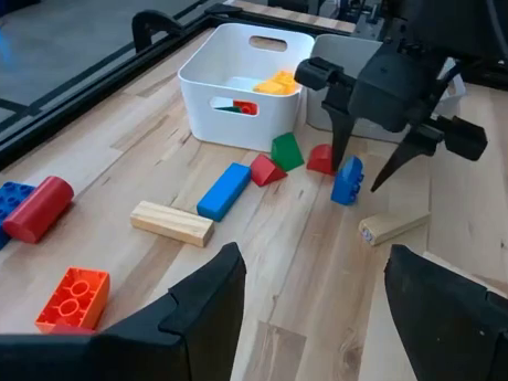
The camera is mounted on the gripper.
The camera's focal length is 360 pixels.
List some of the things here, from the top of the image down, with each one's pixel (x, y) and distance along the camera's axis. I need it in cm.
white plastic bin: [226, 67], 55.1 cm
orange toy brick: [246, 107], 41.4 cm
green block: [286, 154], 41.9 cm
red triangular block: [264, 171], 39.6 cm
blue rectangular block: [224, 192], 36.6 cm
red cylinder block: [31, 219], 31.0 cm
wooden block: [161, 220], 33.3 cm
wooden block: [380, 228], 34.9 cm
orange toy brick: [81, 296], 26.5 cm

